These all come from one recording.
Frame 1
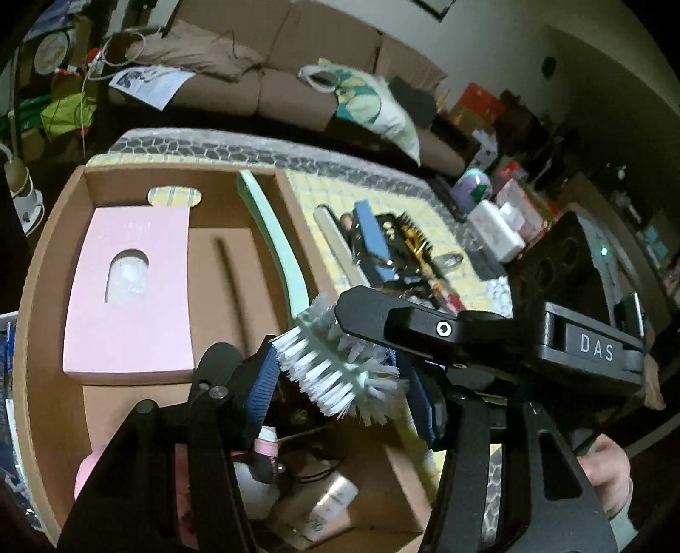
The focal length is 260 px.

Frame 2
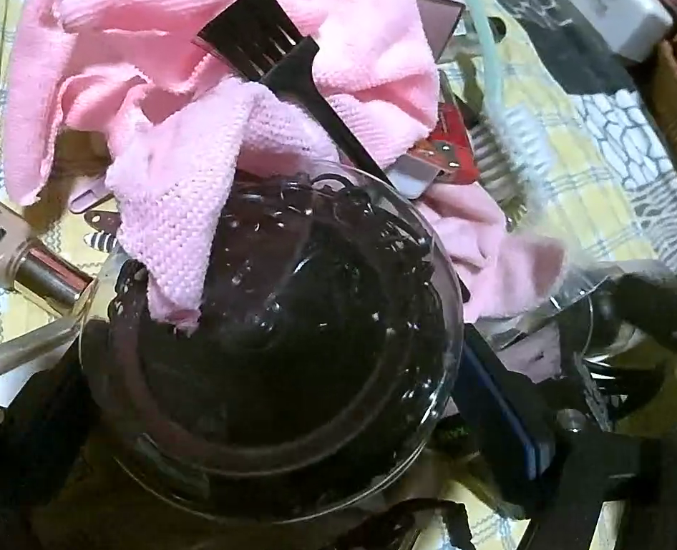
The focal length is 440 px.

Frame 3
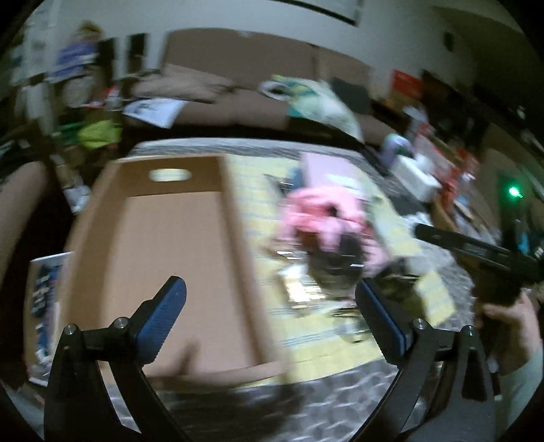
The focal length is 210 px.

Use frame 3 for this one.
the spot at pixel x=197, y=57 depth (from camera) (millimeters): 1130
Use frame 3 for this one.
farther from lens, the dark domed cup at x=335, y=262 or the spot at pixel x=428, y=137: spot at pixel x=428, y=137
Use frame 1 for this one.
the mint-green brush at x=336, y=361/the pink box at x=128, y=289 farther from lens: pink box
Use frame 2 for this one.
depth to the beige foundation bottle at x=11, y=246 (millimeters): 115
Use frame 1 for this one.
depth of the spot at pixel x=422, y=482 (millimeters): 124
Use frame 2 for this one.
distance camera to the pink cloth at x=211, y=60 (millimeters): 101
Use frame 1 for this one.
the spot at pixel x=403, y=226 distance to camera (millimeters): 460
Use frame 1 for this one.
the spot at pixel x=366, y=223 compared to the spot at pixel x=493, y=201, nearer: spot at pixel x=366, y=223
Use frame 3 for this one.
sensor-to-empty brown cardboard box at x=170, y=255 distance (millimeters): 299
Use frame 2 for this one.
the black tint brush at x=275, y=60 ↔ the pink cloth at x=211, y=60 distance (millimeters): 17
